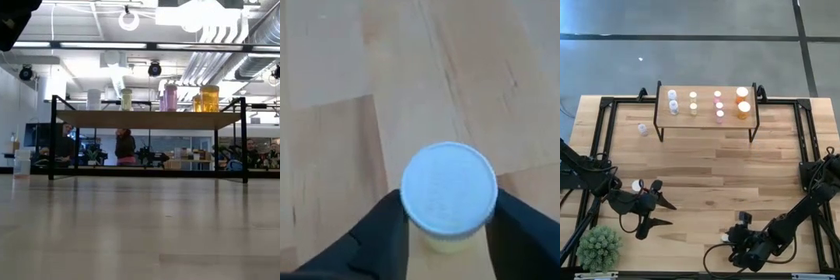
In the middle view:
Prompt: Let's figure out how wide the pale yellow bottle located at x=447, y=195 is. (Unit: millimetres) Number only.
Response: 26

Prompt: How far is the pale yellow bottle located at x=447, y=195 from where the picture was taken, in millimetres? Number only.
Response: 89

